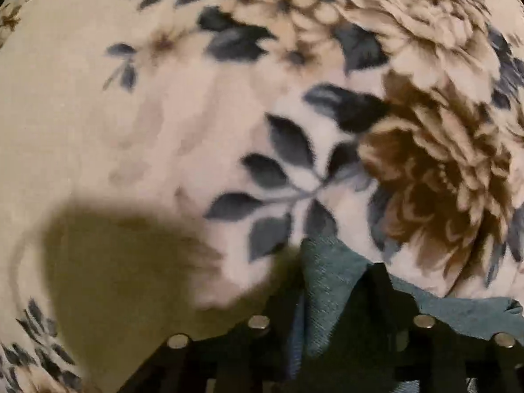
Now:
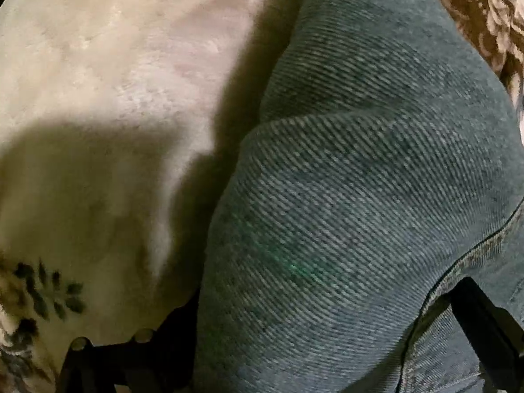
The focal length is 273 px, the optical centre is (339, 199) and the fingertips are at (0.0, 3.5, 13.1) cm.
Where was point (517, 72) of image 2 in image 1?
[490, 232]
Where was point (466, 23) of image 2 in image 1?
[430, 223]
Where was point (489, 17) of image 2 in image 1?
[462, 190]
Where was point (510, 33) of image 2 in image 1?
[489, 186]
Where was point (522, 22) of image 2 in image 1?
[505, 156]
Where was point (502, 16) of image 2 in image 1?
[479, 173]
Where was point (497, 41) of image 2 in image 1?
[470, 214]
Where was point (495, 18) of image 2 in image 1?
[470, 183]
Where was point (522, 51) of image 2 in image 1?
[499, 201]
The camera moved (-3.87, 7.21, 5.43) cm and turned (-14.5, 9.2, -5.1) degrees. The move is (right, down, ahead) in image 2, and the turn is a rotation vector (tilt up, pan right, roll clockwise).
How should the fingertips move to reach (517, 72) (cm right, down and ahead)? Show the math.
Match in image 1: (490, 232)
Lens distortion: too large to triangulate
Depth ≈ 14.3 cm
Right of the camera ≈ 12.3 cm
Down from the camera ≈ -8.8 cm
Offset = (right, down, depth) - fingertips = (12.3, -8.8, 14.3) - (0.0, 3.5, 13.1) = (12.3, -12.3, 1.2) cm
Between the fingers? no
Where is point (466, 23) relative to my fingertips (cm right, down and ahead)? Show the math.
Match in image 1: (430, 223)
Lens distortion: too large to triangulate
Depth ≈ 11.4 cm
Right of the camera ≈ 7.0 cm
Down from the camera ≈ -9.7 cm
Offset = (right, down, depth) - fingertips = (7.0, -9.7, 11.4) - (0.0, 3.5, 13.1) = (7.0, -13.2, -1.7) cm
Between the fingers? no
